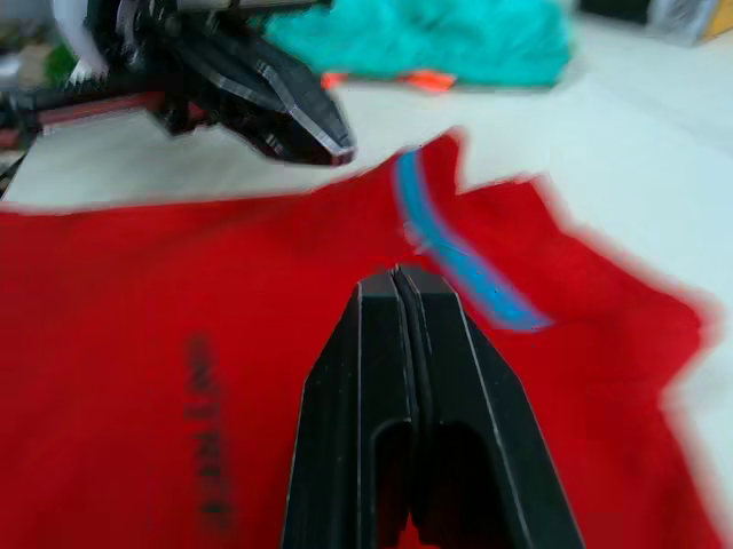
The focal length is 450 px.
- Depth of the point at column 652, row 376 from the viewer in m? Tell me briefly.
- The camera sees the point at column 652, row 376 at a depth of 0.13 m.
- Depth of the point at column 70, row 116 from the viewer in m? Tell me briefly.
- The camera sees the point at column 70, row 116 at a depth of 0.15 m.
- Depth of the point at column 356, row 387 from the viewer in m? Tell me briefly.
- The camera sees the point at column 356, row 387 at a depth of 0.06 m.
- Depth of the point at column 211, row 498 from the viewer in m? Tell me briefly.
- The camera sees the point at column 211, row 498 at a depth of 0.10 m.
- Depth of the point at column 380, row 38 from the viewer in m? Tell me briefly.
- The camera sees the point at column 380, row 38 at a depth of 0.35 m.
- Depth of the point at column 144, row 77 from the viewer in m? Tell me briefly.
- The camera sees the point at column 144, row 77 at a depth of 0.16 m.
